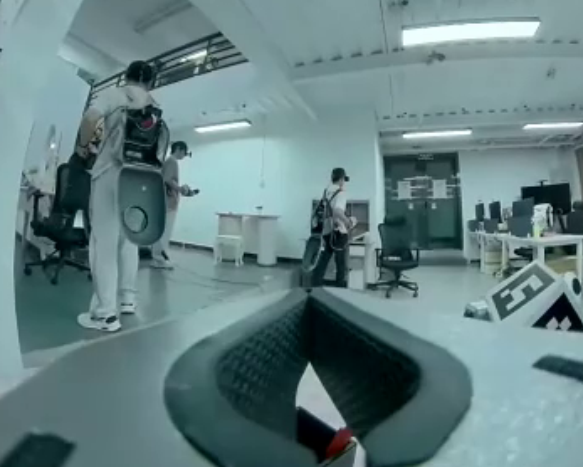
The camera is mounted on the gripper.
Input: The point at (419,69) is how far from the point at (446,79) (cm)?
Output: ~50.2 centimetres
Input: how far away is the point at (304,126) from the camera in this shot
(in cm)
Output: ~394.8 centimetres
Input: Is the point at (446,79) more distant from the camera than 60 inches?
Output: yes
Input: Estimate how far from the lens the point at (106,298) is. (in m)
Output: ~1.397 metres
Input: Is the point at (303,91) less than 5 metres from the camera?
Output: yes
